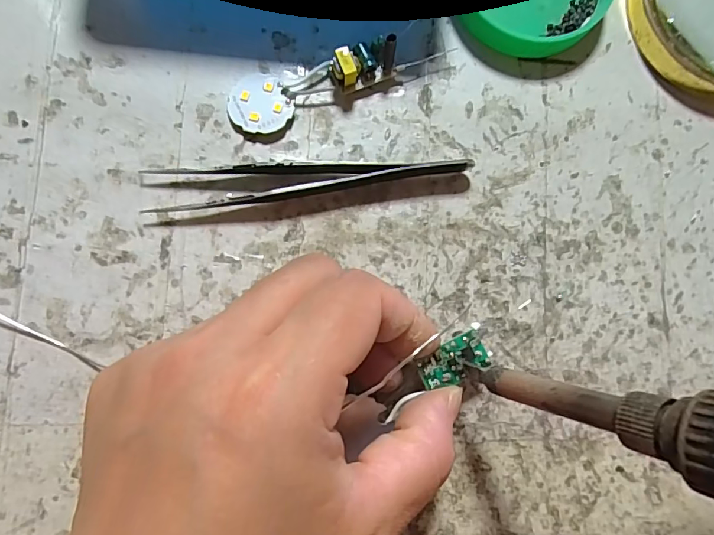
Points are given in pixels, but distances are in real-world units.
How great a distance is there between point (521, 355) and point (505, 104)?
96 mm

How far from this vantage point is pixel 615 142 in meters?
0.184

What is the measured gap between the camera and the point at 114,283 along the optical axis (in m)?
0.159

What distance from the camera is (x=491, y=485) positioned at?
0.529 ft

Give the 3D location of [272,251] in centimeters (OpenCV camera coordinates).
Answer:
(-3.0, -0.6, 16.6)

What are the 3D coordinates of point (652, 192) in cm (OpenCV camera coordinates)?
(11.7, -2.9, 18.2)

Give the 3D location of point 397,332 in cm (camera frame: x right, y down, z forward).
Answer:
(1.2, 1.9, 13.3)

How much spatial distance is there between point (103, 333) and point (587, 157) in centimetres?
18.9

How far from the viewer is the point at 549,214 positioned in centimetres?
17.7

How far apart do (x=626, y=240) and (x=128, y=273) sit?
18.3cm

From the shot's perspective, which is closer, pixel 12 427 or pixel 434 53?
pixel 12 427

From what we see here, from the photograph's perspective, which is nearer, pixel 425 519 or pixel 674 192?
pixel 425 519

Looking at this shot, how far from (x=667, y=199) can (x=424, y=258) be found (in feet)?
0.332

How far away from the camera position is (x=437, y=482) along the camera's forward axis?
128mm

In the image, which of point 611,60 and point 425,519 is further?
point 611,60

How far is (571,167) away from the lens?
18.1 centimetres

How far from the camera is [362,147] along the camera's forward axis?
174 millimetres

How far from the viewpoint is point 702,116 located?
0.617ft

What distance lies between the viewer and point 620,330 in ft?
0.567

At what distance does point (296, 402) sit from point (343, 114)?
0.378 feet

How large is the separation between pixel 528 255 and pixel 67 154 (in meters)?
0.169
